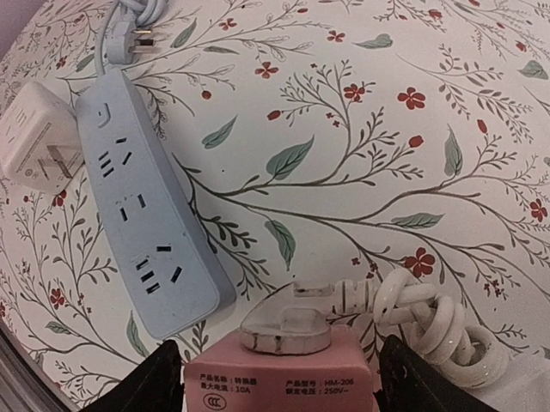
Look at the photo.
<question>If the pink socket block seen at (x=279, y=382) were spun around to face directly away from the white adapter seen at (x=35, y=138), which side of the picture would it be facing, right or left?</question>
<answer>Right</answer>
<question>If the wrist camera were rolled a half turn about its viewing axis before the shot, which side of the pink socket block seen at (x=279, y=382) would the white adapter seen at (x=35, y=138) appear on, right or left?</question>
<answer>Right</answer>
